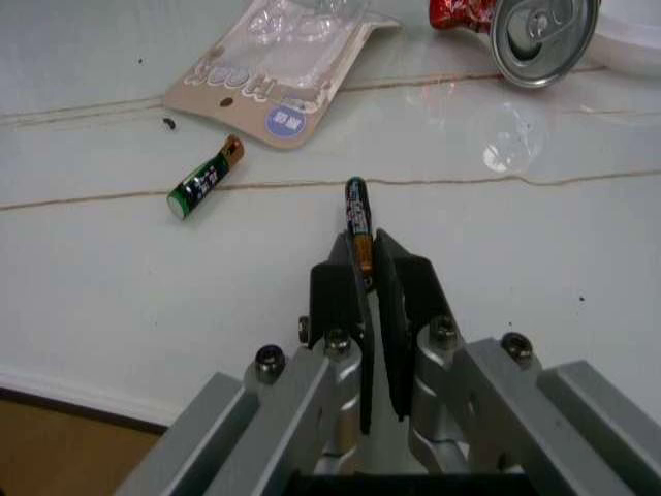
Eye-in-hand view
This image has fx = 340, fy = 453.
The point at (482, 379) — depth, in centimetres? The point at (482, 379) sits about 7.2cm away.
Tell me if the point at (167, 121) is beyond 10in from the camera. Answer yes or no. No
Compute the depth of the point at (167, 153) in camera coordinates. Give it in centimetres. About 16.7cm.
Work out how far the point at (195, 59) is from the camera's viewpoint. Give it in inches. Its depth is about 8.8in.
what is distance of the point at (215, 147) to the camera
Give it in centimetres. That's 17.3cm.
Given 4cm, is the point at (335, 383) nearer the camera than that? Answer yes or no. No
